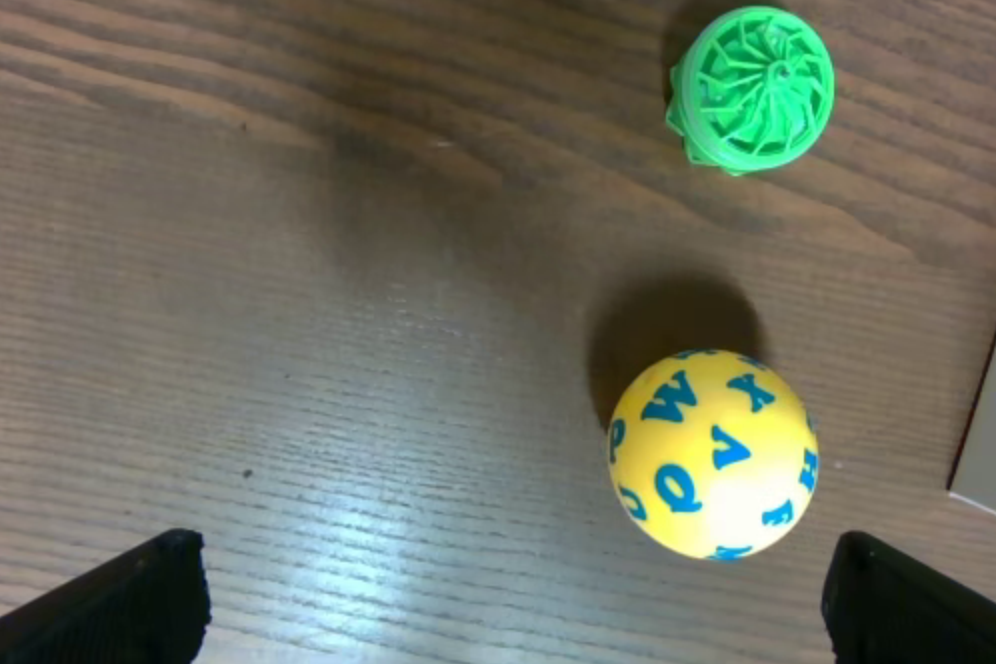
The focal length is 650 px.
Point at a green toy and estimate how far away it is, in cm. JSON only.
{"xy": [753, 77], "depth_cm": 20.5}
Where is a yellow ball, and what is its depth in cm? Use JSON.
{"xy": [713, 443], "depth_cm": 18.2}
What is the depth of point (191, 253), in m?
0.220
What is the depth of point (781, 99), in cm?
20.7
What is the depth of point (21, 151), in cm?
21.1
